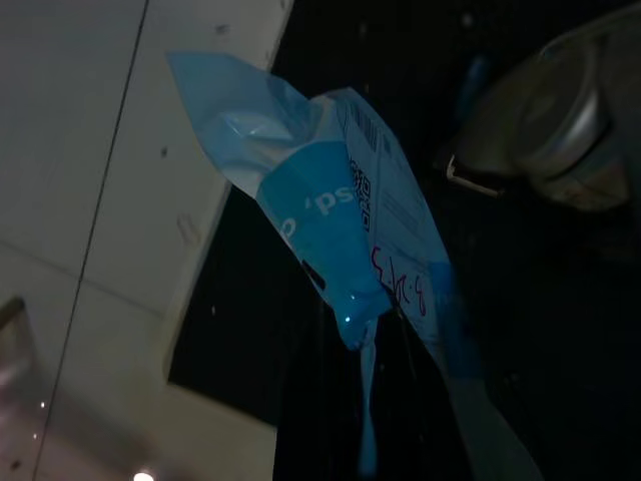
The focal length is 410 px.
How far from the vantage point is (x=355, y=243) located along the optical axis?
0.267ft

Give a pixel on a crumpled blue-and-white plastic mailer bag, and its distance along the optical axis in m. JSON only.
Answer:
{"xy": [335, 216], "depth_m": 0.083}

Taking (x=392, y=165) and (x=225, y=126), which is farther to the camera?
(x=392, y=165)

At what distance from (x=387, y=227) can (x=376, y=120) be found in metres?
0.047

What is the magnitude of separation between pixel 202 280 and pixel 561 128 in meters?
0.481

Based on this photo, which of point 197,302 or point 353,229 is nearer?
point 353,229

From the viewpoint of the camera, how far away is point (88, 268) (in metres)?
0.604

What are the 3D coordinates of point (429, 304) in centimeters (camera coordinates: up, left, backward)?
(-2.5, -4.0, -15.6)

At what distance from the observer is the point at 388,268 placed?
132mm

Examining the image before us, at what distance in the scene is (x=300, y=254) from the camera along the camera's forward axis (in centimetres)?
8.4

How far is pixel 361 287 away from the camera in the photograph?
0.259 ft

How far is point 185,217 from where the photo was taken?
57.4 cm

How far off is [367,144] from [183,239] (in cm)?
48.5

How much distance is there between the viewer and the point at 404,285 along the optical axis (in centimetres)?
14.0

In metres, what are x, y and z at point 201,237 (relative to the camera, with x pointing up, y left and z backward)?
(0.001, 0.170, -0.571)

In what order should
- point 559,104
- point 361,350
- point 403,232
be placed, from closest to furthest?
point 361,350 < point 403,232 < point 559,104

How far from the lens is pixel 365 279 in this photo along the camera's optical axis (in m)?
0.080

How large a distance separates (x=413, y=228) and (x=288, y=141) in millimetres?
85
